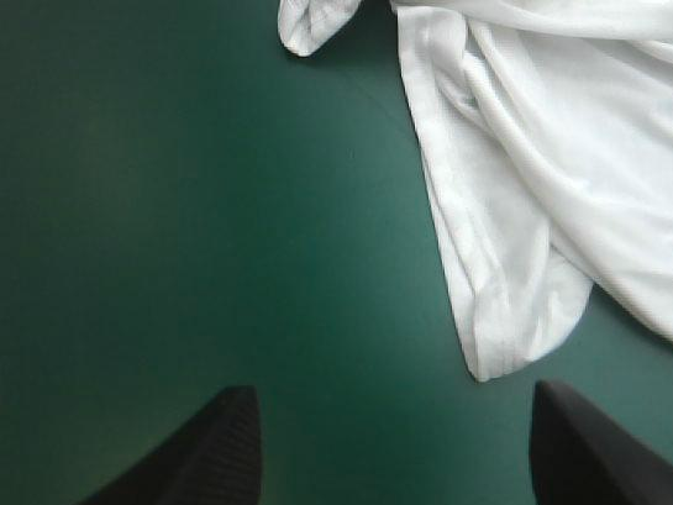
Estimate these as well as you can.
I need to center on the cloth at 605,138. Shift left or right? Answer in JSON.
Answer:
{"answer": "right"}
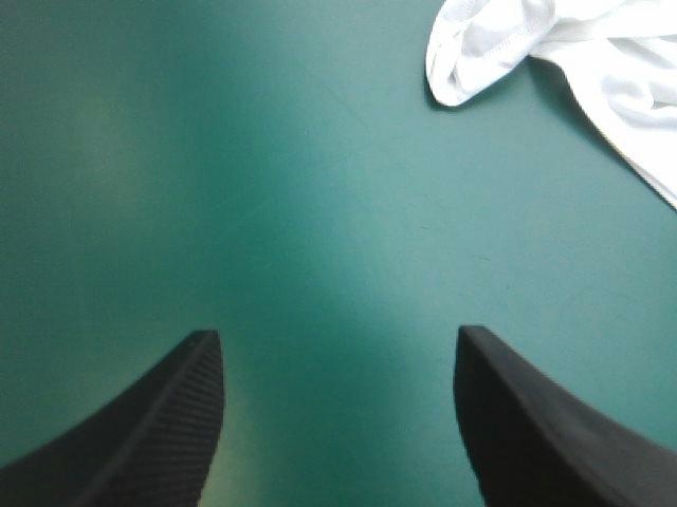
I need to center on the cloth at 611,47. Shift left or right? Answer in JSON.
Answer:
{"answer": "right"}
